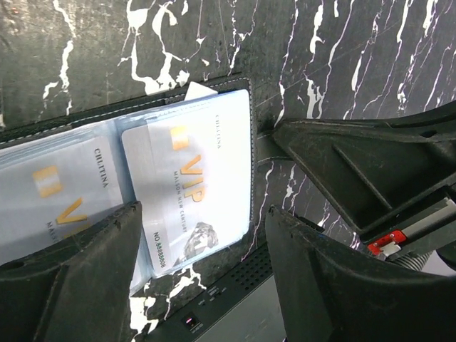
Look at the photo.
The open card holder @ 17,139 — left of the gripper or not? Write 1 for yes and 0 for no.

1

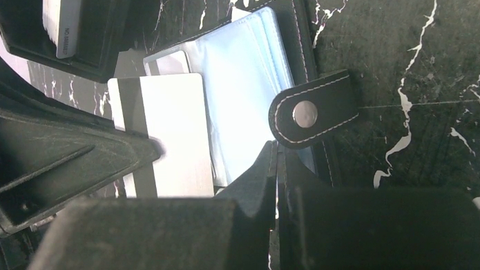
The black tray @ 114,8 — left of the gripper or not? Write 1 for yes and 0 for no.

1

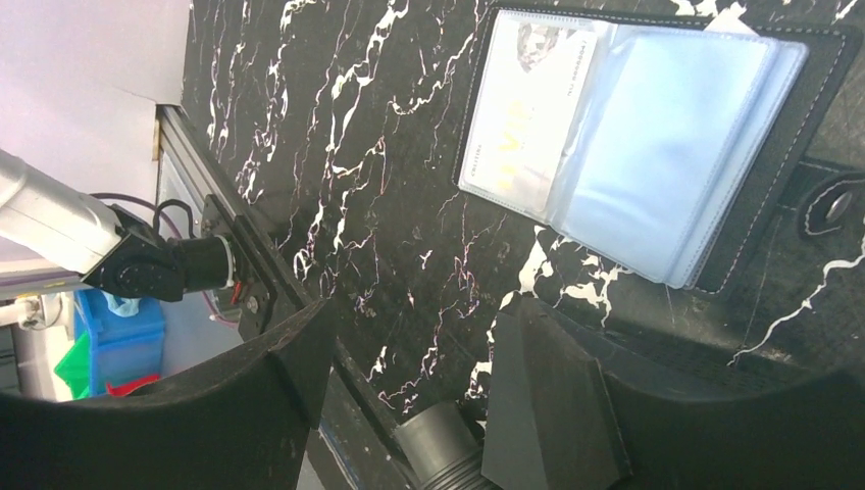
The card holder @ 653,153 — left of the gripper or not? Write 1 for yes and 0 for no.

0

